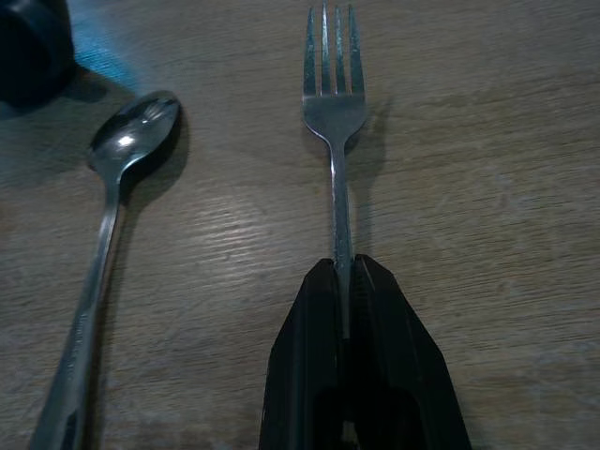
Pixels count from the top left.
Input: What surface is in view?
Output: It is a brownish-grey surface with a wood-grain look, like a tabletop.
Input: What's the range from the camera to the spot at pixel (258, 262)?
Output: Approximately 117 millimeters.
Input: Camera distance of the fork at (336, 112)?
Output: Approximately 132 millimeters.
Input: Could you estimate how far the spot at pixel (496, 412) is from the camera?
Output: Approximately 90 millimeters.
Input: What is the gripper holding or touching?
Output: The handle of a metal fork.
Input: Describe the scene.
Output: A dark gripper reaches in from the bottom, with its two jaws around the handle of a silver fork whose tines point away. A metal spoon lies to the left on the wood-grain surface, and a dark object is partly visible in the upper left corner. The lighting is dim.
